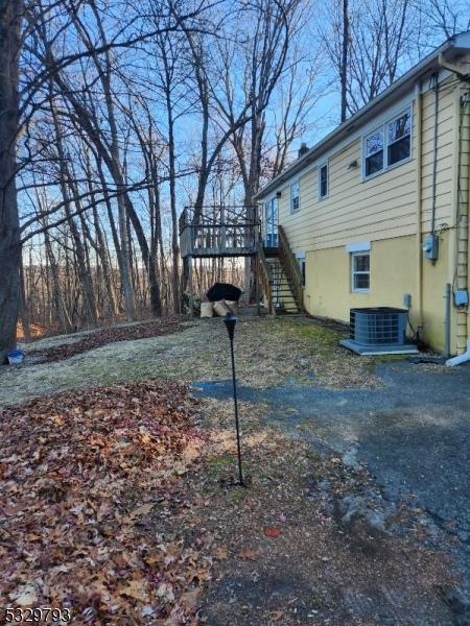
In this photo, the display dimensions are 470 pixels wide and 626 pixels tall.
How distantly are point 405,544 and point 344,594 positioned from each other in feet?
1.88

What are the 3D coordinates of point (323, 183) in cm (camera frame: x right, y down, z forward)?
(248, -366, 1162)

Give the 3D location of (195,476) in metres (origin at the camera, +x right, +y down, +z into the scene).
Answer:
(-0.31, 1.30, 3.28)

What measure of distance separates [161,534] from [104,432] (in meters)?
1.53

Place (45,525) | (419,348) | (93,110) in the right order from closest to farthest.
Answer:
(45,525)
(419,348)
(93,110)

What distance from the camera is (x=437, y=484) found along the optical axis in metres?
3.05

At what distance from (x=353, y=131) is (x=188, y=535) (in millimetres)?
9428

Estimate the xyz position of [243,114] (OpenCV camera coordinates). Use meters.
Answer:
(0.46, -10.31, 21.39)

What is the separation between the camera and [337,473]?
128 inches

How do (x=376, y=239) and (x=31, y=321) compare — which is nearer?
(x=376, y=239)

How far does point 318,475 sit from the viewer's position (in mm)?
3238

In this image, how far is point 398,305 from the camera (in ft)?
26.6

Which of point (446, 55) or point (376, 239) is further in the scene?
point (376, 239)

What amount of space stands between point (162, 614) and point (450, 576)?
1.49 meters

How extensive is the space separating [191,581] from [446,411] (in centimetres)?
345

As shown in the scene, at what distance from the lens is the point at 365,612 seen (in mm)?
1958

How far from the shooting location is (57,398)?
5.30 meters

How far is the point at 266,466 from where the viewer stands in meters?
3.40

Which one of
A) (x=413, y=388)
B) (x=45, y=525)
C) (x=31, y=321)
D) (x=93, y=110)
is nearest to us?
(x=45, y=525)

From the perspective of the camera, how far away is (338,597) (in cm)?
205

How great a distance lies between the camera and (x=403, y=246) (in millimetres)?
7840

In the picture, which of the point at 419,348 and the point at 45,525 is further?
the point at 419,348

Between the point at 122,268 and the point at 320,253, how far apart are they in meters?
9.87
